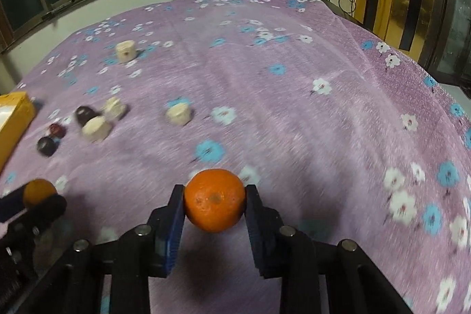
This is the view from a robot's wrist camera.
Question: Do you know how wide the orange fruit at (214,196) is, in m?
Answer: 0.031 m

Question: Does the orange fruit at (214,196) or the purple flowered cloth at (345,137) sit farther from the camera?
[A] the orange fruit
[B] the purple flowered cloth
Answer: [B] the purple flowered cloth

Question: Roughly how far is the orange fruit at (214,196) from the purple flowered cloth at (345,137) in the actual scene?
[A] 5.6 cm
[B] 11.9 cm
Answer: [B] 11.9 cm

